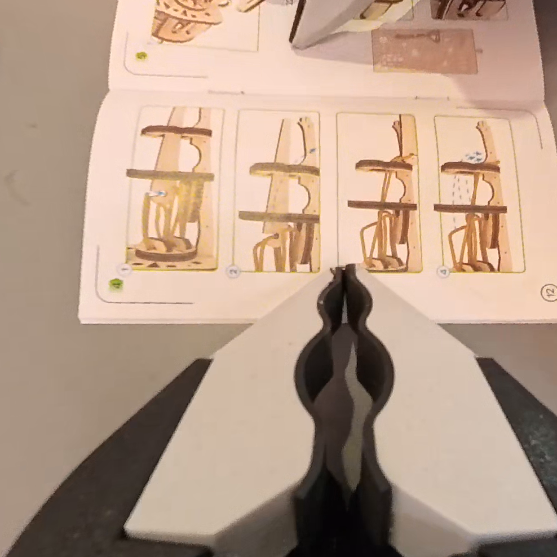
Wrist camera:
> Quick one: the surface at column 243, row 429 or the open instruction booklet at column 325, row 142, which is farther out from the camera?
open instruction booklet at column 325, row 142
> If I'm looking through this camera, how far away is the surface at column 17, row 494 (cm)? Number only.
14.0
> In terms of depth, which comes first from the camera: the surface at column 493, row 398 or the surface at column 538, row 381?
surface at column 493, row 398
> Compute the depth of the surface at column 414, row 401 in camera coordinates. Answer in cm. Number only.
8.1
